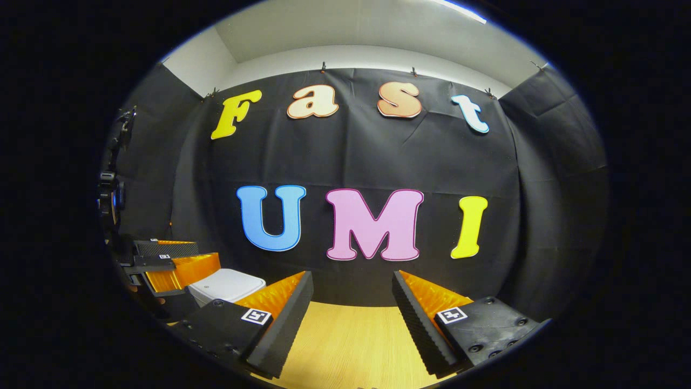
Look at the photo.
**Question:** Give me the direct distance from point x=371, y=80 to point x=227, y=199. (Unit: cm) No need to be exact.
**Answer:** Looks like 98 cm.

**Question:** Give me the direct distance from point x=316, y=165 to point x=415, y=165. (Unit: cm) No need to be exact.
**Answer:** Looks like 39 cm.

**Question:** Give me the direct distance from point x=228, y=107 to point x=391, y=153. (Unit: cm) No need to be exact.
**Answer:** Looks like 97 cm.

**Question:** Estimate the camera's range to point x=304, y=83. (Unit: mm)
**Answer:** Roughly 690 mm from the viewpoint.

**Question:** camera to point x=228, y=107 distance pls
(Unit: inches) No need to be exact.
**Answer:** Roughly 27 in.

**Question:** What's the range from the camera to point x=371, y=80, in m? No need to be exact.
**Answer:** I'd estimate 0.68 m.

